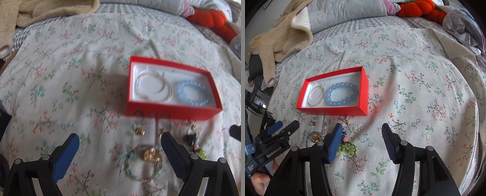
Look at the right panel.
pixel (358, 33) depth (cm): 33
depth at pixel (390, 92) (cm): 20
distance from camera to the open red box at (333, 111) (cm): 19
